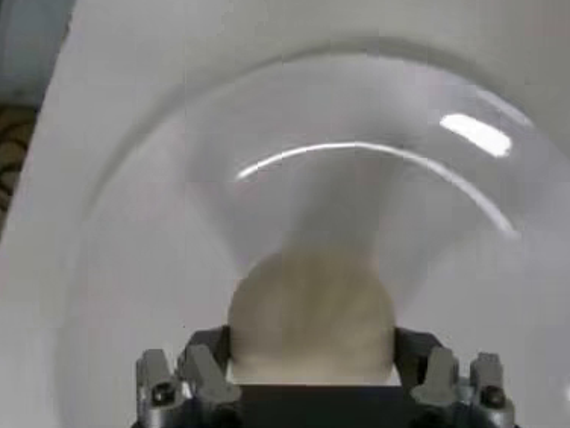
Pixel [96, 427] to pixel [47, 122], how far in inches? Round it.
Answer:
7 inches
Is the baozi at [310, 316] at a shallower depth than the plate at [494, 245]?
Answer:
Yes
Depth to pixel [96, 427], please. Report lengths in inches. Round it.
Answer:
11 inches
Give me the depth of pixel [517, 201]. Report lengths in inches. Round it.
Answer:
11 inches
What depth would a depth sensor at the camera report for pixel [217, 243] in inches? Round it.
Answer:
11 inches
